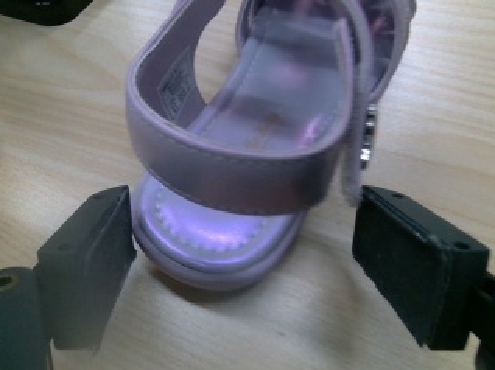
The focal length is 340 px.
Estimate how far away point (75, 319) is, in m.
0.065
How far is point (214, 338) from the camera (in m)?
0.102
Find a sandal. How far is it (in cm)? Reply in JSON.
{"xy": [238, 153], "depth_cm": 6.2}
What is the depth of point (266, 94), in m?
0.131
